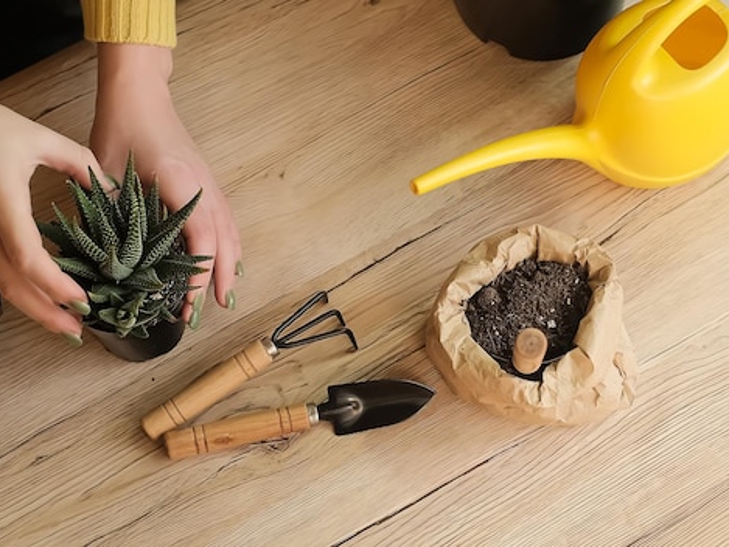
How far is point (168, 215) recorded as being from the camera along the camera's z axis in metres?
0.81

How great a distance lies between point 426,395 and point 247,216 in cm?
24

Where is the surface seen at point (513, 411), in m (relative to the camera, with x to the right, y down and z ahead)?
(0.12, 0.11, 0.77)

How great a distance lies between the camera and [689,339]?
0.84m

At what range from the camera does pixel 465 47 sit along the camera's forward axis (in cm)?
96

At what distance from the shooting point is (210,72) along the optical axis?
95 centimetres

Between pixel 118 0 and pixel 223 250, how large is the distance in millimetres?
235

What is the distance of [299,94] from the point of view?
0.94m

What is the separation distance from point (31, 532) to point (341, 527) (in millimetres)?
256

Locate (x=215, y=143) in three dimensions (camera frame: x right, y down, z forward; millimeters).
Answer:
(-144, -125, 929)

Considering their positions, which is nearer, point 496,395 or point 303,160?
point 496,395

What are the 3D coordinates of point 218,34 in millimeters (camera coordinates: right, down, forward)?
(-147, -240, 968)

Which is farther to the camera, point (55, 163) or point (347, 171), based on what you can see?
point (347, 171)

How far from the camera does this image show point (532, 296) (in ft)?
2.55

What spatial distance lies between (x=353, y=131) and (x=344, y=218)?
3.6 inches

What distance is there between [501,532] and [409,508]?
79mm

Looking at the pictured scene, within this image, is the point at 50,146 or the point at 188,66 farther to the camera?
the point at 188,66

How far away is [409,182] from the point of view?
0.91 metres

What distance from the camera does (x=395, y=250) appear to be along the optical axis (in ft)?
2.91

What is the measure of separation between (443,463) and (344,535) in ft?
0.34

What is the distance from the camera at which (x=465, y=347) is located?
0.76 m
